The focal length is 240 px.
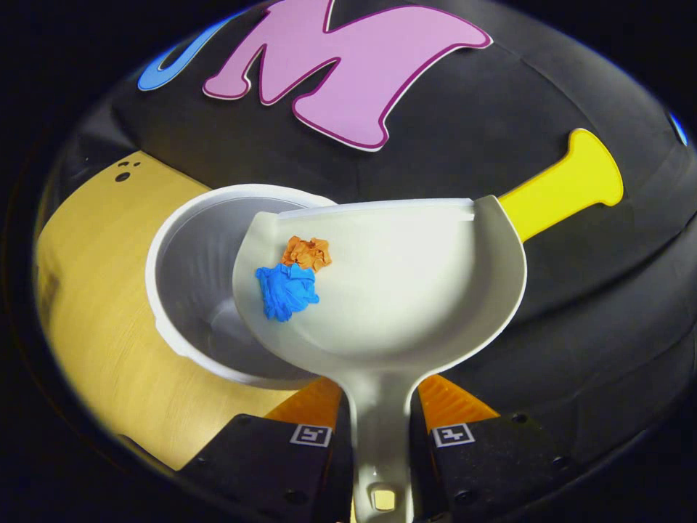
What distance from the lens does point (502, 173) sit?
22.9 cm

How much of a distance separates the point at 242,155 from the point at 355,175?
20.6cm

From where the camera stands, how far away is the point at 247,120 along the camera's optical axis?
268 millimetres

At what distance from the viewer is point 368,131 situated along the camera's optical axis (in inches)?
9.81

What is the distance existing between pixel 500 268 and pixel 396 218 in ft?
0.296

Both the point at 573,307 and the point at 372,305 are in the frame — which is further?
the point at 573,307

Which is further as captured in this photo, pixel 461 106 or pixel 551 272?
pixel 551 272

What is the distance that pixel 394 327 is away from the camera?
145 millimetres

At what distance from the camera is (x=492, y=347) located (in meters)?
0.450

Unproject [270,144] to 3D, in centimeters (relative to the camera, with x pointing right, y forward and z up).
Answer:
(-12.6, 30.0, 20.2)

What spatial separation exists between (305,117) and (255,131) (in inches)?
3.56

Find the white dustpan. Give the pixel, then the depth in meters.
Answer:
(393, 283), 0.159 meters

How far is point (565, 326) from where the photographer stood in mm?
338

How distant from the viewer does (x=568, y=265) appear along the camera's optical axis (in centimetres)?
28.2

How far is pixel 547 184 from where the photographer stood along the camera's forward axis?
207mm

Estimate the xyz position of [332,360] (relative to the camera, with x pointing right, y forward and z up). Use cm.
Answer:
(-1.2, 13.3, -7.0)

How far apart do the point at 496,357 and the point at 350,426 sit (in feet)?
1.755

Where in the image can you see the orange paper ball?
(306,252)

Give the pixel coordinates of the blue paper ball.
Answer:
(287, 290)

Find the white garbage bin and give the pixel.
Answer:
(205, 290)

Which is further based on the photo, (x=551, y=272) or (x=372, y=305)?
(x=551, y=272)
